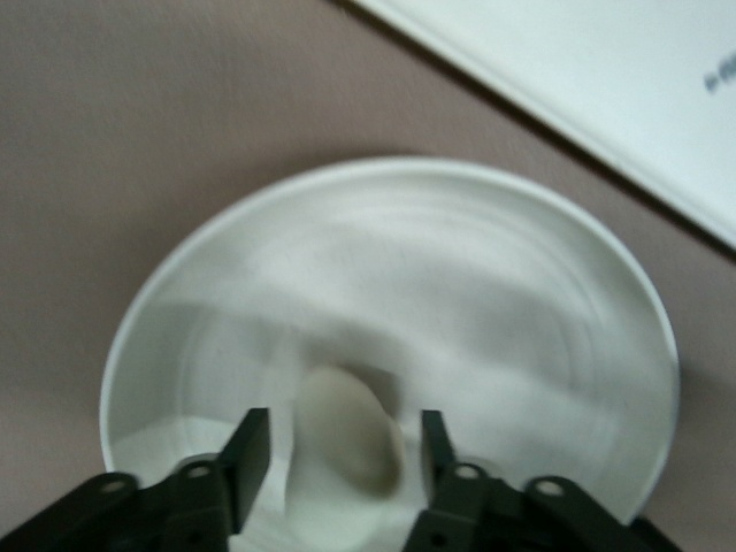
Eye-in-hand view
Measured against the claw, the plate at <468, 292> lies right.
